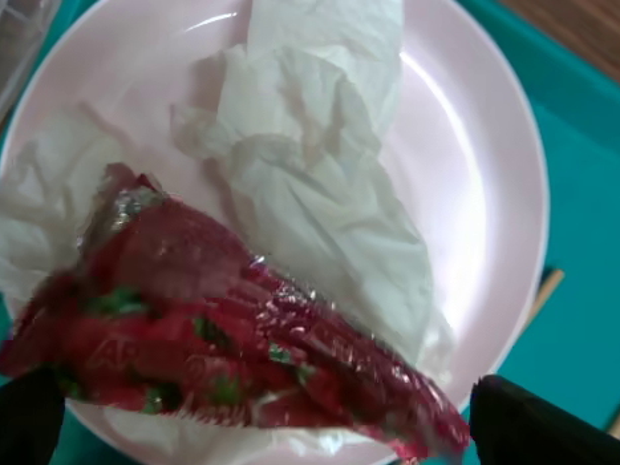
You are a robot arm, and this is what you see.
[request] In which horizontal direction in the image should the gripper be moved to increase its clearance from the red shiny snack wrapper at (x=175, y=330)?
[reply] Right.
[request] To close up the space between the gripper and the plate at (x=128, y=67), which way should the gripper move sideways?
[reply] Left.
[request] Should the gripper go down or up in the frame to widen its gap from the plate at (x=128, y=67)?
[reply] Down.
